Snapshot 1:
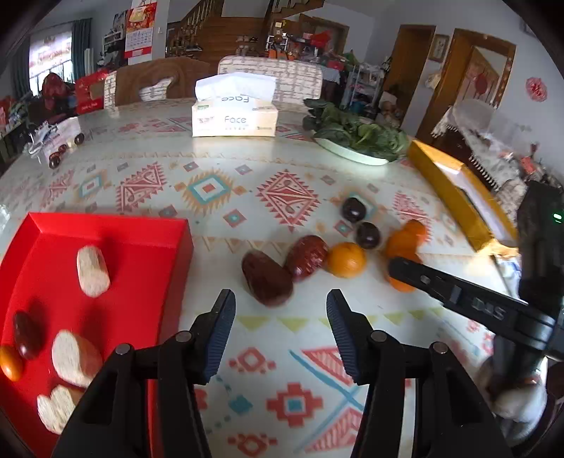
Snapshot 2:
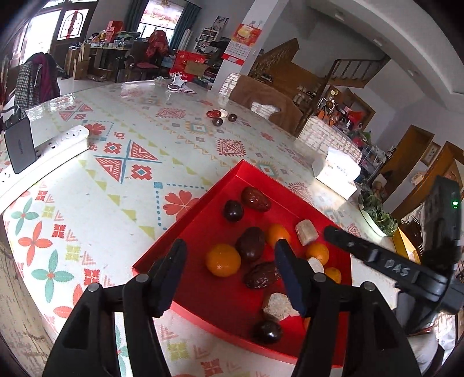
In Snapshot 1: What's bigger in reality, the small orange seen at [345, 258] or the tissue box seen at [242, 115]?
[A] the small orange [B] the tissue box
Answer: [B] the tissue box
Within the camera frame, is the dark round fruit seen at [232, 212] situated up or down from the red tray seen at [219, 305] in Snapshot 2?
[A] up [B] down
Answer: [A] up
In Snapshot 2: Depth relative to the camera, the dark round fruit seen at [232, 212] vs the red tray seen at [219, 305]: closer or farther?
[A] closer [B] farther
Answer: [B] farther
